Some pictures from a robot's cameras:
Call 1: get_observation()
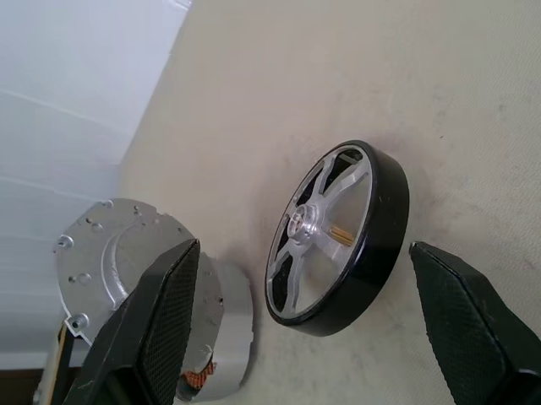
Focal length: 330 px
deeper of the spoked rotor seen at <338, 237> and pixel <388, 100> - pixel <388, 100>
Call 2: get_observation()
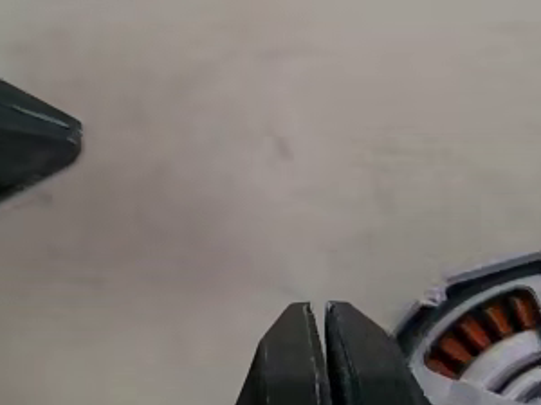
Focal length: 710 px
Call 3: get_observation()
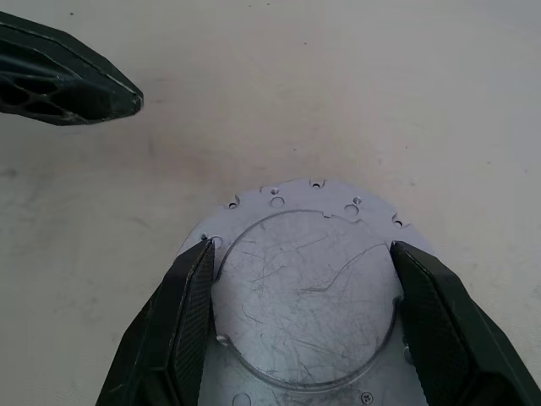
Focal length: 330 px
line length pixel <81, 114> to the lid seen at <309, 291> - 9cm
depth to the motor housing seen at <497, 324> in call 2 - 14cm
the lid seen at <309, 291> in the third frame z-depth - 9cm
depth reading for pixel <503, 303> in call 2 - 15cm
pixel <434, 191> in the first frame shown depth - 12cm
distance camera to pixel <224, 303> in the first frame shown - 18cm
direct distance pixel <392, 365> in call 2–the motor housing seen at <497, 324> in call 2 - 7cm
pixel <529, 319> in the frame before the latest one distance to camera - 14cm
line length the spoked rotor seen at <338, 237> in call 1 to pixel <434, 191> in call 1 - 4cm
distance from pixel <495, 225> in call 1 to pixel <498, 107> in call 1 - 4cm
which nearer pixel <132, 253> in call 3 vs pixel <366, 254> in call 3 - pixel <366, 254> in call 3
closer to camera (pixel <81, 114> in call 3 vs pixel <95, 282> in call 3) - pixel <81, 114> in call 3
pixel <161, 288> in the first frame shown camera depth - 8cm
